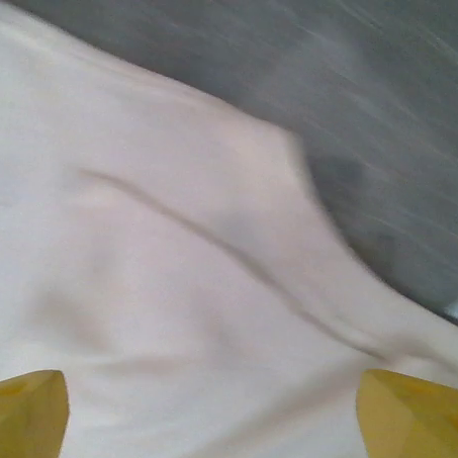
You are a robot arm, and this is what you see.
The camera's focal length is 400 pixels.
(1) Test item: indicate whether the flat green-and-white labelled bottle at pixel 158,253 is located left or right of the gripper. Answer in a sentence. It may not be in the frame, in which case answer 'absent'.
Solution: absent
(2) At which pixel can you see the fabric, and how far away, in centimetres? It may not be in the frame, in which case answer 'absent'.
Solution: 135,274, 19 cm
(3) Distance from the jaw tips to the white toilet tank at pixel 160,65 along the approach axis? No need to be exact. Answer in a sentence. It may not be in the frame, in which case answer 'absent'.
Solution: absent
